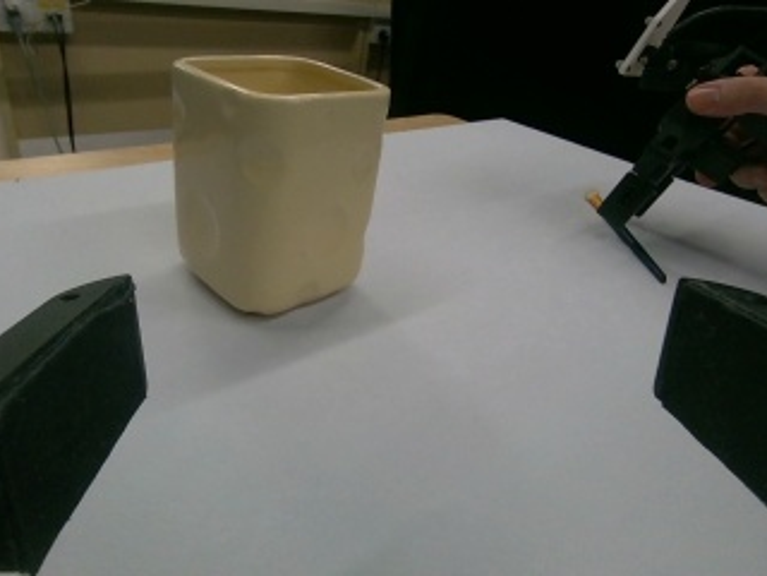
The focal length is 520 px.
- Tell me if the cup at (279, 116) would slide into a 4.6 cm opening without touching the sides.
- nope
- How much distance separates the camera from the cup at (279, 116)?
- 20.7 cm
